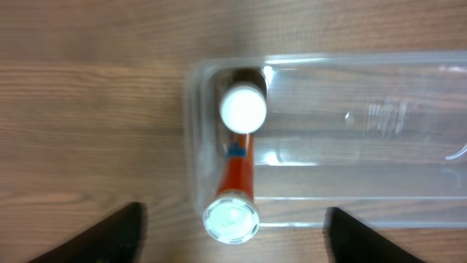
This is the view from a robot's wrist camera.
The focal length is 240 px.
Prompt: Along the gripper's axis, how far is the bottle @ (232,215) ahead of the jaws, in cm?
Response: 4 cm

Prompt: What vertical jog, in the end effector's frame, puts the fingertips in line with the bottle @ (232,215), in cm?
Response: down 4 cm

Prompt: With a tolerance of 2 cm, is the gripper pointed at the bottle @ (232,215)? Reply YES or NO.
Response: NO

